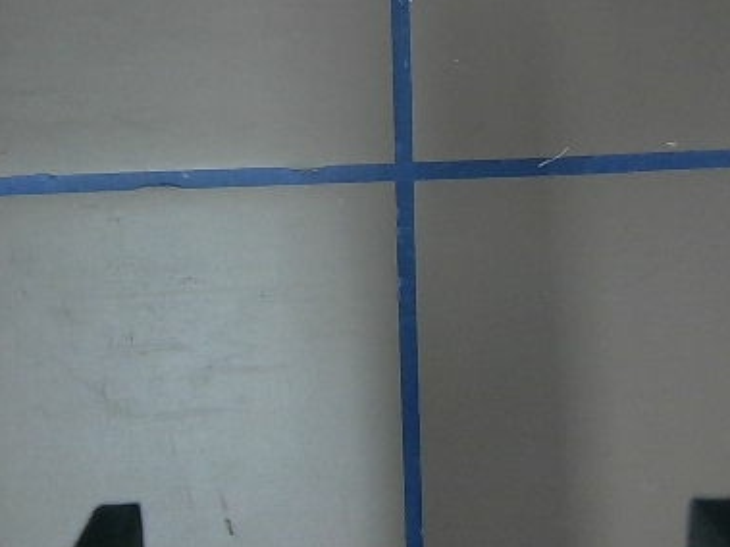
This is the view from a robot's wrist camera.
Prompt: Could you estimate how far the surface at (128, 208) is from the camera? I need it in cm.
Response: 48.0cm

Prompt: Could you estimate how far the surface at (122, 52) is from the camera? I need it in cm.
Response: 46.6cm

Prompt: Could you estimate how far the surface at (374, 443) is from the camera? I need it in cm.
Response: 50.5cm

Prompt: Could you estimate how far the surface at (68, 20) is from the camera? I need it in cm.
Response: 46.3cm

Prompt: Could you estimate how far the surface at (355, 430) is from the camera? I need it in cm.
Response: 50.4cm

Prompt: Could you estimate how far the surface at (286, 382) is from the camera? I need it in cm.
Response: 49.8cm

